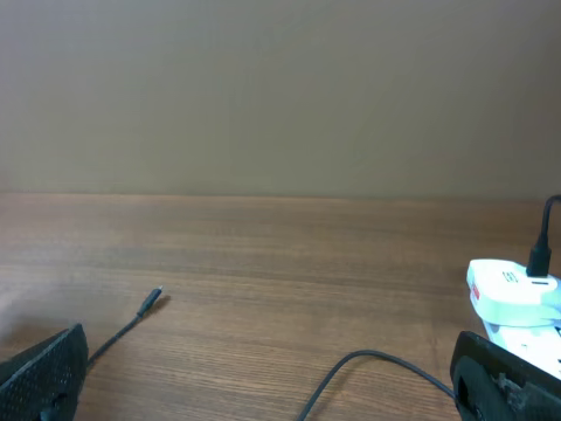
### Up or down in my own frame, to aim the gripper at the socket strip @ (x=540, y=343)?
down

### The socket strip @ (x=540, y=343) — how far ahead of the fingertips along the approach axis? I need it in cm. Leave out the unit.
15.1

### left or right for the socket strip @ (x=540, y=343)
right

